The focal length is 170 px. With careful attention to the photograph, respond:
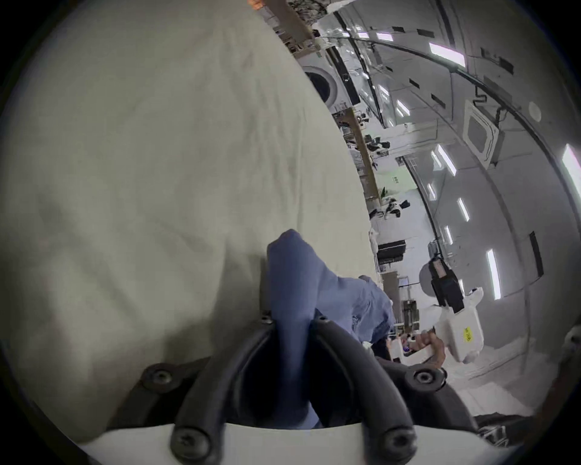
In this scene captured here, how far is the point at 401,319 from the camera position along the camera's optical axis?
2.772 meters

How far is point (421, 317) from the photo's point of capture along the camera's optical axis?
6.832 m

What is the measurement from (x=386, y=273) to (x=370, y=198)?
1.825 meters

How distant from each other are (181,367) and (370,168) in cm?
223.3

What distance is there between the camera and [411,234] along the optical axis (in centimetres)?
429.0

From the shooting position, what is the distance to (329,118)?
2.384 ft

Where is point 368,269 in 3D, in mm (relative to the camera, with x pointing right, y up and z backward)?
(286, -137, -589)

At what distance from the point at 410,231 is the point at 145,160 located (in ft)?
18.334

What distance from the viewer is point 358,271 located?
1.418 ft

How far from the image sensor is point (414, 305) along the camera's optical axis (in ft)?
23.945

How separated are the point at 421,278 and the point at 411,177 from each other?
326.3 cm

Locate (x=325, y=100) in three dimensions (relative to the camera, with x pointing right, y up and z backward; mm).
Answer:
(300, 1146, -1191)

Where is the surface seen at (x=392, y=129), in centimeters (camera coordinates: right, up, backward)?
(410.0, 417.0, -534.8)

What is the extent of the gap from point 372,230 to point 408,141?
7.138m

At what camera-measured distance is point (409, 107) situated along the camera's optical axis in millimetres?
5189

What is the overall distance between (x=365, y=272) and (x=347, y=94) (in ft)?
4.682

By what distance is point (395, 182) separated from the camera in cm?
467.9

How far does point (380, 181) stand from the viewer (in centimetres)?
494.5
